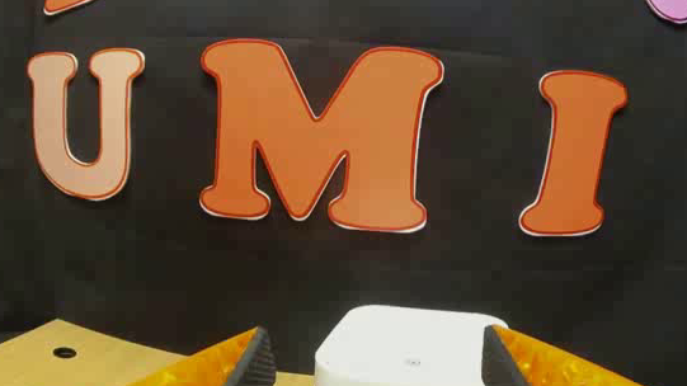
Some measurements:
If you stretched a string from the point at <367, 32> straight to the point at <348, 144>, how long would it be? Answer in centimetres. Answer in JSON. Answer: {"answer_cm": 17.4}
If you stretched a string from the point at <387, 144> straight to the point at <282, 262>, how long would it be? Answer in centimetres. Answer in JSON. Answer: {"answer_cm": 24.8}
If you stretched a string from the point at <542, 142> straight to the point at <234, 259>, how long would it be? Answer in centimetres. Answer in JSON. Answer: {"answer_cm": 49.5}
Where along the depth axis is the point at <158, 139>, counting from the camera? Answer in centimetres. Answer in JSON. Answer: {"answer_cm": 55.3}
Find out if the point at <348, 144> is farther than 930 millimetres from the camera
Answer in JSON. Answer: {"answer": false}
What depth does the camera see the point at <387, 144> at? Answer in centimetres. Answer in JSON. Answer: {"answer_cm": 53.5}
